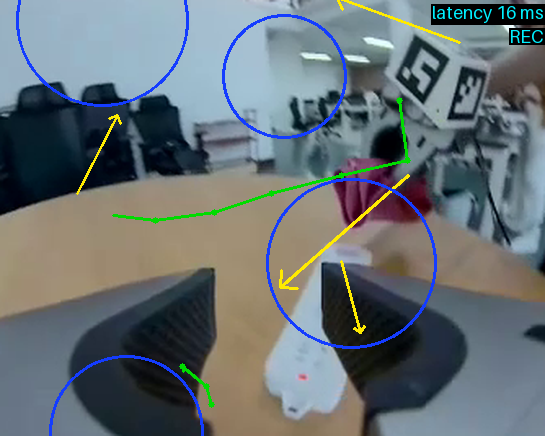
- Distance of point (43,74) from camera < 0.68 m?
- no
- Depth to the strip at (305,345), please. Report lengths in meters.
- The distance between the camera and the strip at (305,345) comes out to 0.23 m.
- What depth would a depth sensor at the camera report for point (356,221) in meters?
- Point (356,221) appears at a camera distance of 0.29 m.
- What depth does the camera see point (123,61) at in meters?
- In this image, the depth of point (123,61) is roughly 1.84 m.
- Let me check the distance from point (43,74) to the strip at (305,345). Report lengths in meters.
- distance from point (43,74) to the strip at (305,345) is roughly 2.78 m
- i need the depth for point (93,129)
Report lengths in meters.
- From where the picture was taken, point (93,129) is about 1.63 m away.
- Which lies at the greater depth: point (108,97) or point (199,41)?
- Of point (108,97) and point (199,41), the camera is farther from point (199,41).
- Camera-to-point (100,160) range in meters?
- The range from the camera to point (100,160) is 1.46 m.
